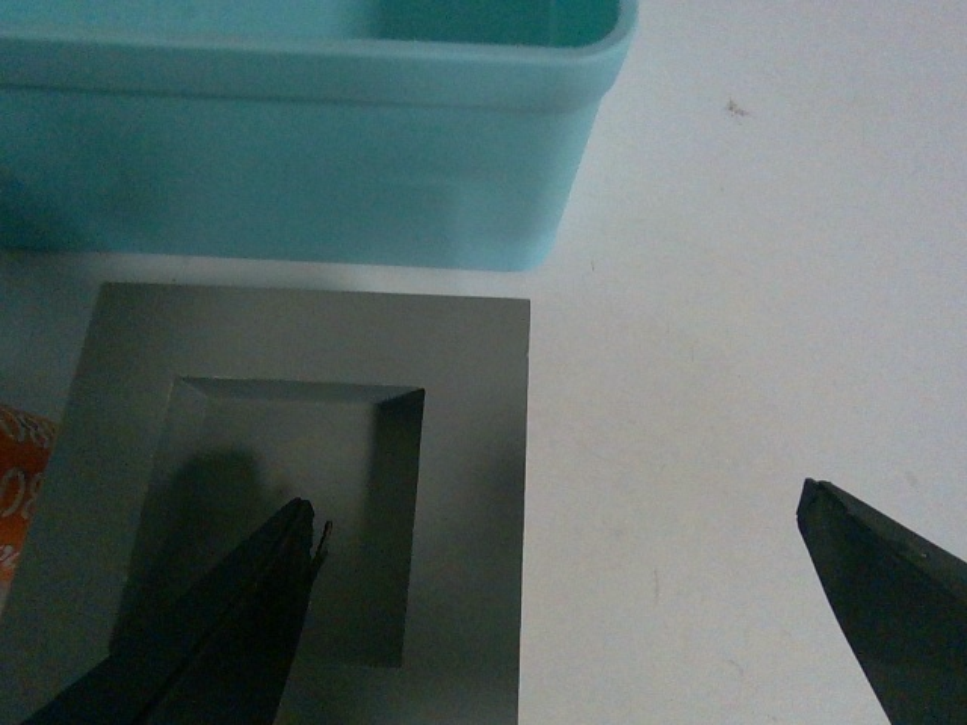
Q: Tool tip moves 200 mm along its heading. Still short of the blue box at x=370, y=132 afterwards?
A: no
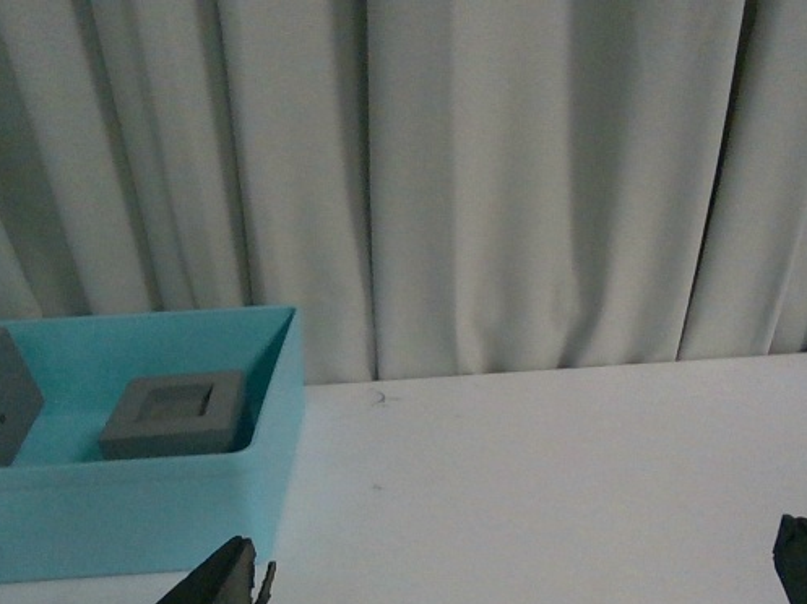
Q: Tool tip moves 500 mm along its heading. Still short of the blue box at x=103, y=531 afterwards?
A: no
